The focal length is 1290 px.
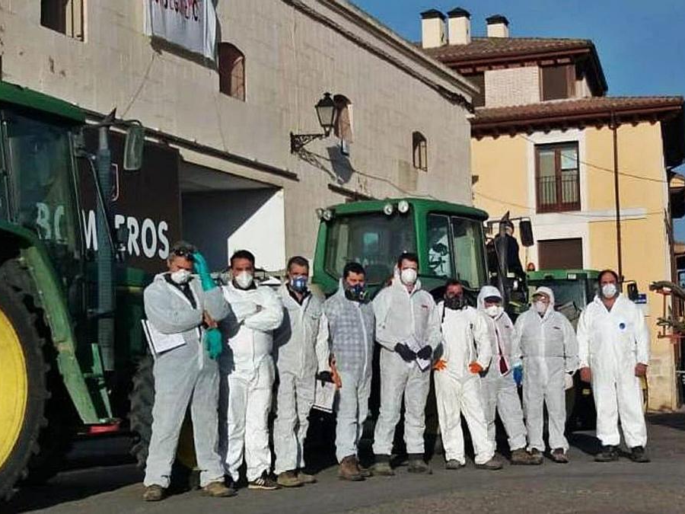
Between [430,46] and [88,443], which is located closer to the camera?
[88,443]

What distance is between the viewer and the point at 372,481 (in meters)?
10.5

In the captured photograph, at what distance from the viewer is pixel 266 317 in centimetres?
994

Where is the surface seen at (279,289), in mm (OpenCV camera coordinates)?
(-516, 269, 10595)

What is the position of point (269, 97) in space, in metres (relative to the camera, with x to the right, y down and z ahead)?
(-1.22, -2.66, 21.44)

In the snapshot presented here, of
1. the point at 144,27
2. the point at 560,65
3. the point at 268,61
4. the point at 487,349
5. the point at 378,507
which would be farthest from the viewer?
the point at 560,65

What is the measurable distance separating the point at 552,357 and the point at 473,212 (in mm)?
2121

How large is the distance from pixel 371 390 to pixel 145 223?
23.5ft

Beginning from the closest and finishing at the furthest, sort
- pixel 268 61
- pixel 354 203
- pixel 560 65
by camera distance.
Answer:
1. pixel 354 203
2. pixel 268 61
3. pixel 560 65

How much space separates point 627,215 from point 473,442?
2727 cm

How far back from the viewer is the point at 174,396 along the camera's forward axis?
9289 mm

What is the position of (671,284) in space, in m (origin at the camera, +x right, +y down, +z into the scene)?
(4.32, 0.36, 17.03)

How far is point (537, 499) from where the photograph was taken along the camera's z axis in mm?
9044

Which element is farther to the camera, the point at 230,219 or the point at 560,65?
the point at 560,65

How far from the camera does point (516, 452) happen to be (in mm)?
12079

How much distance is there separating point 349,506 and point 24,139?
3.38 meters

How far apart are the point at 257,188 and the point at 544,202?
62.0 feet

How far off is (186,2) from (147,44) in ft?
3.88

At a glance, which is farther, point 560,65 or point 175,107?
point 560,65

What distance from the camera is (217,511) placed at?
8.66m

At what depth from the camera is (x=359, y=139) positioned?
2512 cm

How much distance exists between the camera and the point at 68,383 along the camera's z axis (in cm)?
890

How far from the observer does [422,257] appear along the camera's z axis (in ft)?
43.6
